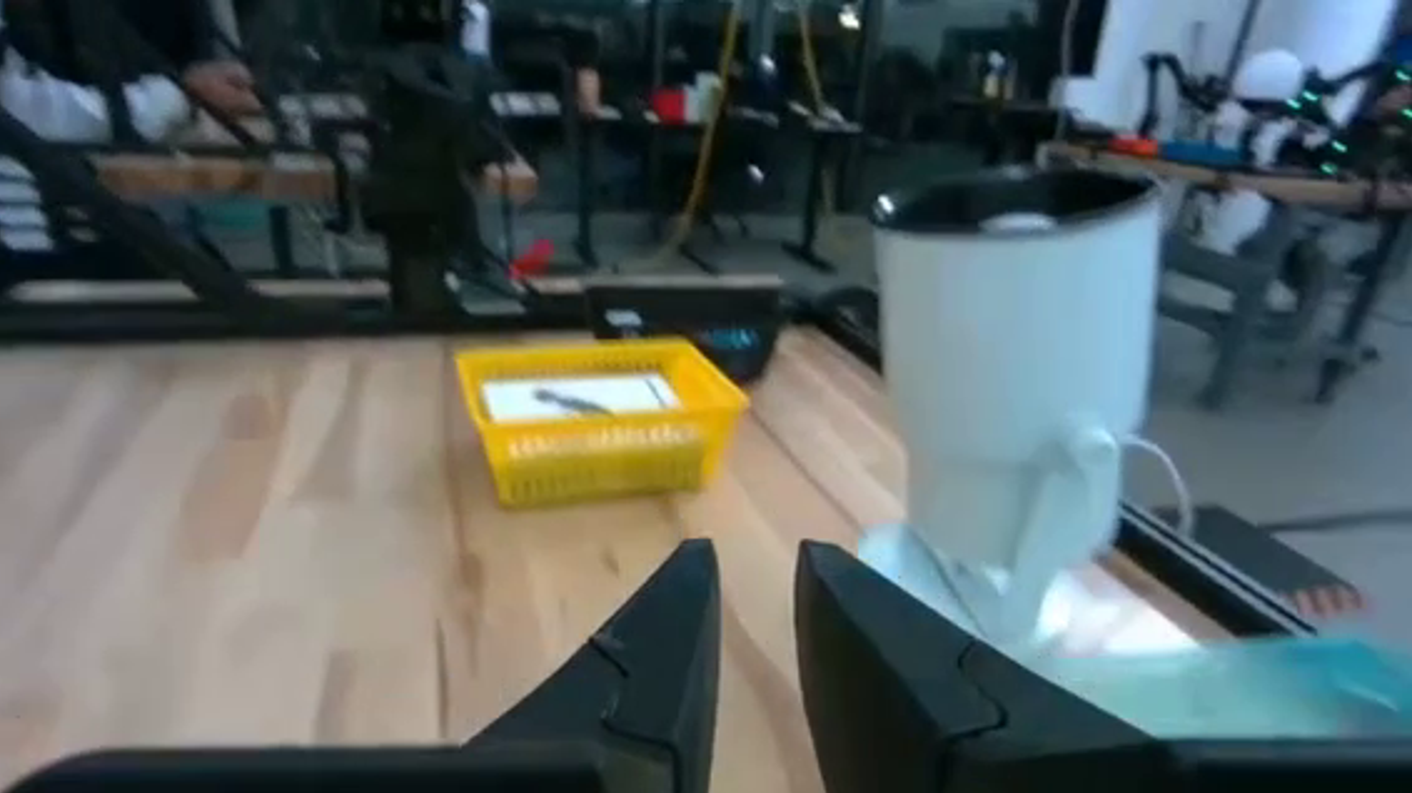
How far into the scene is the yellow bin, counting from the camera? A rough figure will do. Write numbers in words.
Forty-four centimetres
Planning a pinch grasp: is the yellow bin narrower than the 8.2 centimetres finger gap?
No
